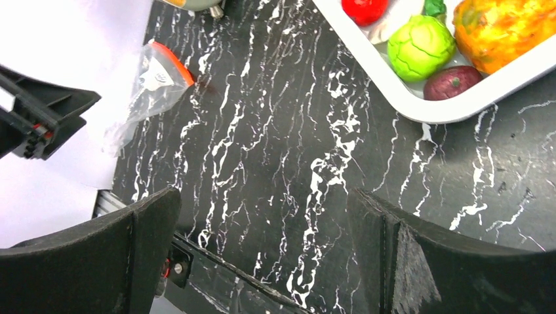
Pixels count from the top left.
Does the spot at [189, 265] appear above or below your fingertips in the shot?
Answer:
below
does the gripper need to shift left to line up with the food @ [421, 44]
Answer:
no
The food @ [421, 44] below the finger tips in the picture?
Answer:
no
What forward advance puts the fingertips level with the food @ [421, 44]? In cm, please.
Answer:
19.6
